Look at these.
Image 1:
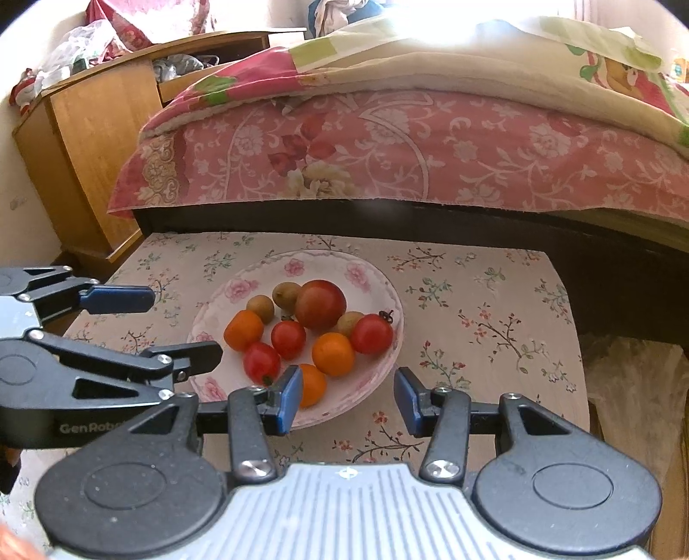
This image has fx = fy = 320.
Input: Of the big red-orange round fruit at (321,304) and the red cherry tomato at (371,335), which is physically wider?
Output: big red-orange round fruit
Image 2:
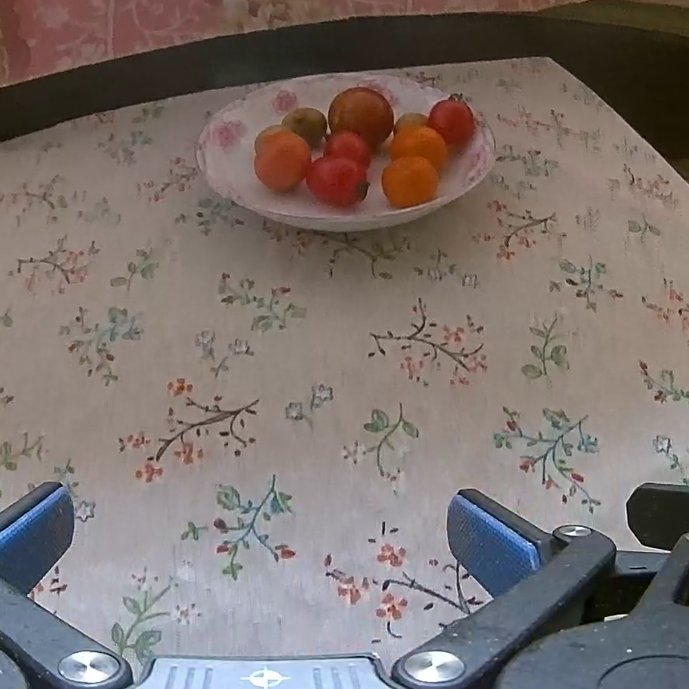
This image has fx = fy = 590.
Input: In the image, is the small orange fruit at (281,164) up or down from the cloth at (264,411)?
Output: up
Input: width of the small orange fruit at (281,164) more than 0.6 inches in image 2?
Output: Yes
